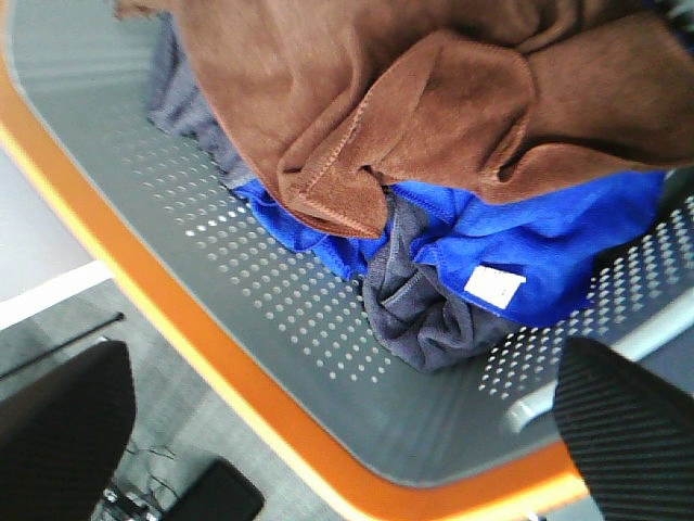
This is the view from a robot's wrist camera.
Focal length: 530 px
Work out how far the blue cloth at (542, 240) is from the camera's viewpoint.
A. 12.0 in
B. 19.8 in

A. 12.0 in

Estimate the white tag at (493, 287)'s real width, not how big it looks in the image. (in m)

0.026 m

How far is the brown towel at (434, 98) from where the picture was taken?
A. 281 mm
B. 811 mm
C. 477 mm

A. 281 mm

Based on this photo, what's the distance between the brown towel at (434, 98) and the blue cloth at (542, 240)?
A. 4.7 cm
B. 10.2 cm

B. 10.2 cm

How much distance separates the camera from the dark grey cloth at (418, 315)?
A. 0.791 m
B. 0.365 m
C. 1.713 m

B. 0.365 m

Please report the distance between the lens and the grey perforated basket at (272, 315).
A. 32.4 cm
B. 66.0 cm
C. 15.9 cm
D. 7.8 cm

A. 32.4 cm

